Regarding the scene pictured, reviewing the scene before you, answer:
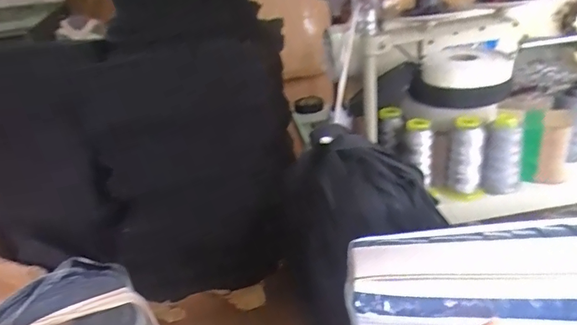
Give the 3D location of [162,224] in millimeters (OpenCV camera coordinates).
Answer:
(-188, 92, 663)

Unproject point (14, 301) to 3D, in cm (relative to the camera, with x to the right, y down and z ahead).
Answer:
(-33.7, 17.1, 54.6)

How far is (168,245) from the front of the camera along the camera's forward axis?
26.86 inches

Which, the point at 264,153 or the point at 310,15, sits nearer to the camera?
the point at 264,153

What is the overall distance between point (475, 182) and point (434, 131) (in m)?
0.097

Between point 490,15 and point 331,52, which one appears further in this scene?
point 331,52

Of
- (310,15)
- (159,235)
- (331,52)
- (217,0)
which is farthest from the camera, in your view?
(310,15)

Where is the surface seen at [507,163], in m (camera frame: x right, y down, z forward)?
(0.311, 0.001, 0.631)

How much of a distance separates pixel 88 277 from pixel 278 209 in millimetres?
270

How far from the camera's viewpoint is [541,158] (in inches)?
25.75

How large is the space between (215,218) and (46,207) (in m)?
0.300

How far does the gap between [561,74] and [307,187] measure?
2.347ft

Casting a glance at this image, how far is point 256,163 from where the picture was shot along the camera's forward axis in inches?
24.29

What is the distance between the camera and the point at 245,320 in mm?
734

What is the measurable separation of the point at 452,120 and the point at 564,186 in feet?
0.661

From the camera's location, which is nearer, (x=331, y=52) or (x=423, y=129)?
(x=423, y=129)

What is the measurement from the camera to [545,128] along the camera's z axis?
63.9 cm

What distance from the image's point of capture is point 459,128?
62.4 cm

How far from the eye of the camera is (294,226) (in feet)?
2.184

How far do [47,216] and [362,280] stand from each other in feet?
1.897

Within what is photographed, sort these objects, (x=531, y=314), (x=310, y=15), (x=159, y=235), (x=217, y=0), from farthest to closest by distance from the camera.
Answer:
1. (x=310, y=15)
2. (x=217, y=0)
3. (x=159, y=235)
4. (x=531, y=314)

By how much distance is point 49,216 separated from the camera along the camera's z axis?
0.738 metres

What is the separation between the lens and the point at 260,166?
0.621 meters
